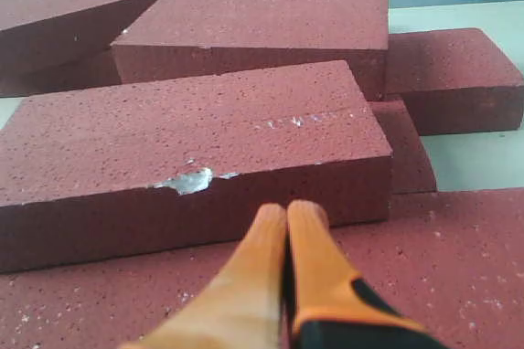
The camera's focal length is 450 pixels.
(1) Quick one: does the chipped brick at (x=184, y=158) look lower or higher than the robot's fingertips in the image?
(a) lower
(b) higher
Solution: b
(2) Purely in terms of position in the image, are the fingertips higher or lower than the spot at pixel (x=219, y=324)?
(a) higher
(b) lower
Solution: a
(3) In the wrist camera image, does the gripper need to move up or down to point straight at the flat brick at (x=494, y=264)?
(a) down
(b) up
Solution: a
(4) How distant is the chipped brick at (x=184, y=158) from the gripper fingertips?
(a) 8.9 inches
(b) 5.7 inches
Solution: b
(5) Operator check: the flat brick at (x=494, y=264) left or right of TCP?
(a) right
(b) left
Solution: a
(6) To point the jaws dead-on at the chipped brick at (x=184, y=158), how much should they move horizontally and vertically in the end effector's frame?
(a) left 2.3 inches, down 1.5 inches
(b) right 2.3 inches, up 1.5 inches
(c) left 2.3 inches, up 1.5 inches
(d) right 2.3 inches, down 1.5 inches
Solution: a
